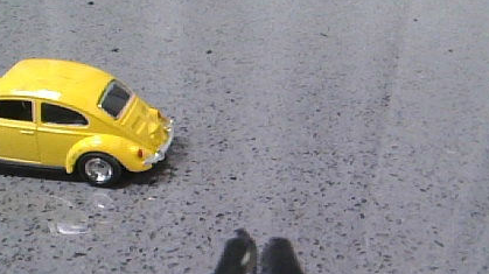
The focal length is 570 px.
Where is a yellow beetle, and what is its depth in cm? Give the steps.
Pixel: (51, 112)
Opposite edges: (37, 164), (49, 60)
Size in pixels = √((49 - 37)² + (164 - 60)²) = 105 px
Real size ≈ 4.6 cm
Distance from the camera = focal length × real size / size in pixels = 570 × 4.6 / 105 = 25.0 cm
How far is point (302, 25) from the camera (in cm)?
43.9
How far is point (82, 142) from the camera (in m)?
0.236
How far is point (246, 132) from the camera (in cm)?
29.4
